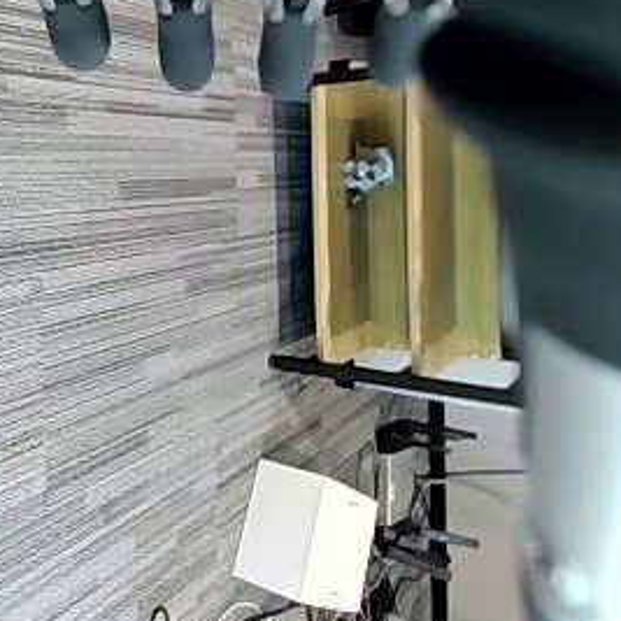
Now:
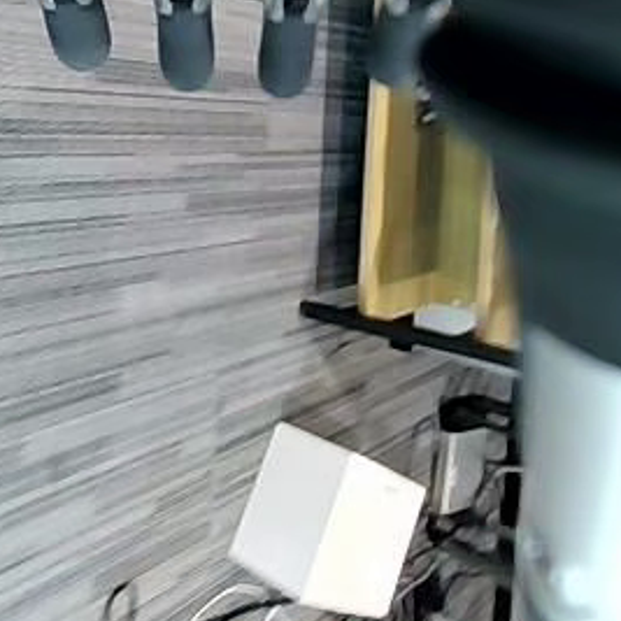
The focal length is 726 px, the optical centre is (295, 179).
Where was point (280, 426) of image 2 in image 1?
[262, 462]
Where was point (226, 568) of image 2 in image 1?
[230, 588]
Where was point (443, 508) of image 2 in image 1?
[387, 520]
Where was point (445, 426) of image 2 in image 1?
[382, 449]
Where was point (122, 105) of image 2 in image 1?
[138, 216]
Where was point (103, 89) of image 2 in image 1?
[124, 205]
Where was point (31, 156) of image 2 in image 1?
[81, 264]
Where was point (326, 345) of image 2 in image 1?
[290, 390]
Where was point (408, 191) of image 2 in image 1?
[348, 256]
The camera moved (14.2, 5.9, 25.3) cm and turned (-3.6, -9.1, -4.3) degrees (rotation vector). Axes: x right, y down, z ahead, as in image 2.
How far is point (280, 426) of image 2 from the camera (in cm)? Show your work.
In image 1: (262, 462)
Lens distortion: small
Corrected for the turn = (262, 462) rotated by (3.6, 9.1, 4.3) degrees = (358, 413)
Shift in x = 358 - 280 = 78 px
Pixels from centre = 358 - 295 = 63 px
Depth = (focal length × move right - pixels from centre × move ahead) / shift = (726 × 14.2 - 63 × 25.3) / 78 = (10309.2 - 1593.9) / 78 = 8715.3 / 78 = 111.7 cm
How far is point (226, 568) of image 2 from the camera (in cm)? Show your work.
In image 1: (230, 588)
Lens distortion: small
Corrected for the turn = (230, 588) rotated by (3.6, 9.1, 4.3) degrees = (318, 527)
Shift in x = 318 - 226 = 92 px
Pixels from centre = 318 - 295 = 23 px
Depth = (focal length × move right - pixels from centre × move ahead) / shift = (726 × 14.2 - 23 × 25.3) / 92 = (10309.2 - 581.9) / 92 = 9727.3 / 92 = 105.7 cm
